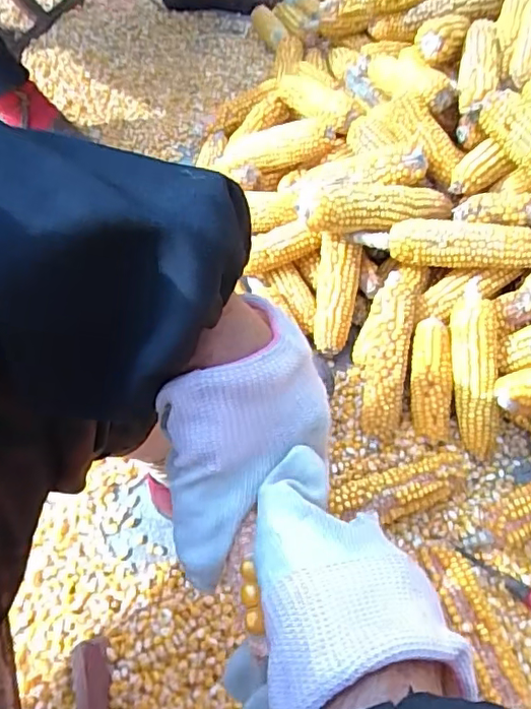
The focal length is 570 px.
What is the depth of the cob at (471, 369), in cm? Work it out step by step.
Edges: (473, 278), (481, 460)
Actual size ≈ 19.7 cm
Size in pixels = √((481 - 473)² + (460 - 278)²) = 182 px
Depth = focal length · actual size / size in pixels = 570 · 19.7 / 182 = 61.7 cm
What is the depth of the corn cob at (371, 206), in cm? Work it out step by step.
Edges: (307, 219), (449, 199)
Actual size ≈ 16.4 cm
Size in pixels = √((449 - 307)² + (219 - 199)²) = 143 px
Depth = focal length · actual size / size in pixels = 570 · 16.4 / 143 = 65.4 cm
